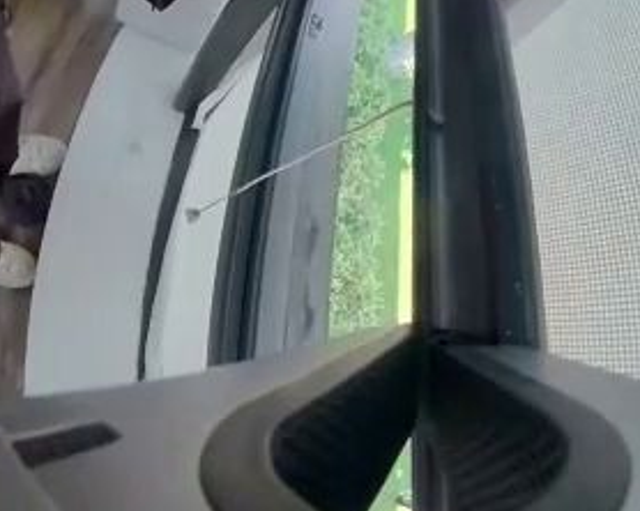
I want to know how far the point at (210, 74) is from the camera.

around 868 mm

I want to know how far the point at (302, 5) is from the camera.

around 373 mm

I want to know how far the point at (452, 67) is from the camera.

around 110 mm

I want to know how far the point at (328, 212) is from the camera.

around 413 mm

I want to know how far the point at (452, 79) is from the camera.

around 110 mm

I want to know how far the point at (242, 51) is from the camera.

around 732 mm

Now find how far the point at (597, 56) is from the point at (242, 51).

around 734 mm

